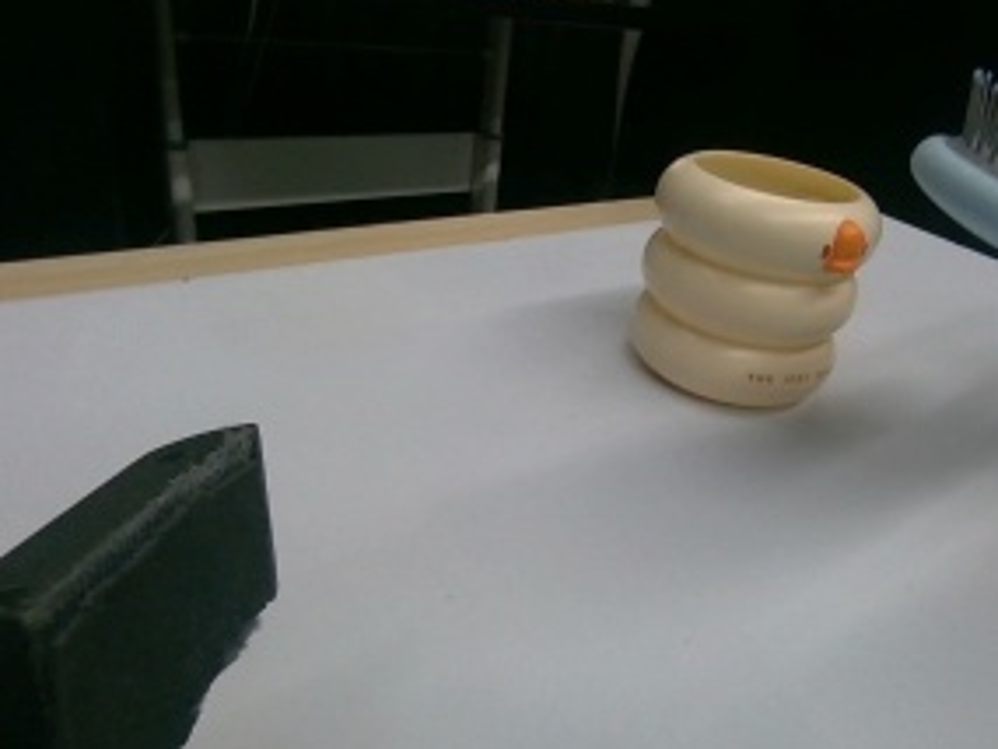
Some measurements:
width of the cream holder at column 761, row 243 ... 0.096 meters
